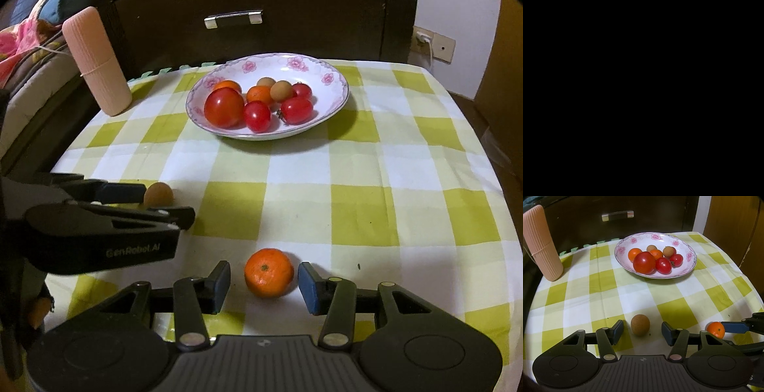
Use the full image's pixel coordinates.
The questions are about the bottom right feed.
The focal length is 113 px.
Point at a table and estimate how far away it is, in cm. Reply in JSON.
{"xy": [586, 292], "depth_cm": 19.2}
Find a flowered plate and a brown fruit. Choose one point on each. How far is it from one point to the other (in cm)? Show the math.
Flowered plate: pixel (690, 256), depth ≈ 22.6 cm
Brown fruit: pixel (640, 327), depth ≈ 14.3 cm
Difference across the image ≈ 17.1 cm
Depth difference = 22.6 − 14.3 = 8.3 cm
Total distance = √(difference across the image² + depth difference²) = √(17.1² + 8.3²) = 19.0 cm
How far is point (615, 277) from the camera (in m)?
0.216
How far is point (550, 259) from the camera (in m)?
0.165
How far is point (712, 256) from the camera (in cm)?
27.1
